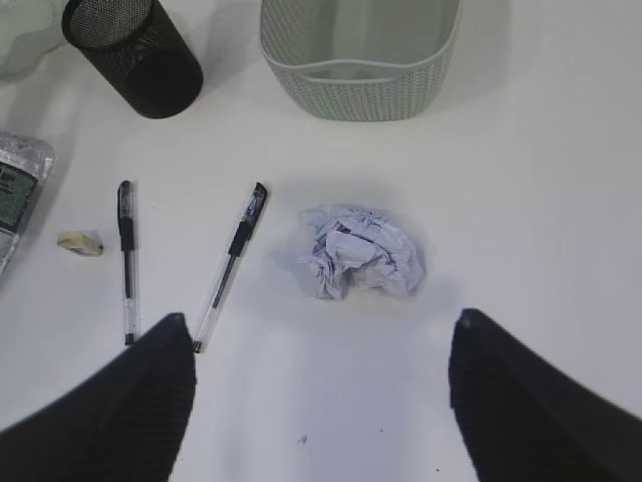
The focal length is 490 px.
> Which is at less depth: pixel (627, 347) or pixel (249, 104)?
Going with pixel (627, 347).
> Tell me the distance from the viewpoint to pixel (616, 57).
Close to 414 mm.
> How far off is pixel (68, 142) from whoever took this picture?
Its depth is about 498 mm.
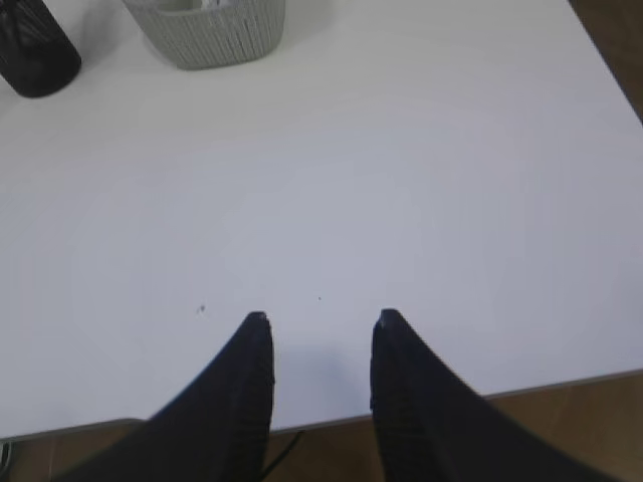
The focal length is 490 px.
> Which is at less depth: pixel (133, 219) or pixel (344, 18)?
Going with pixel (133, 219).
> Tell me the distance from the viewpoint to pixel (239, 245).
Close to 415 mm.
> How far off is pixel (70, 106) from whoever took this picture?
Its depth is about 523 mm.
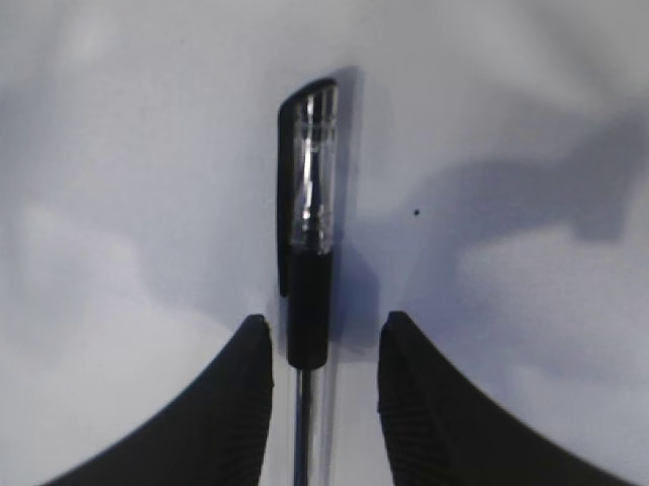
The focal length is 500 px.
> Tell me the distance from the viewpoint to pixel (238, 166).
Close to 115 mm.
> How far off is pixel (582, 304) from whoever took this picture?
Its depth is about 119 mm.
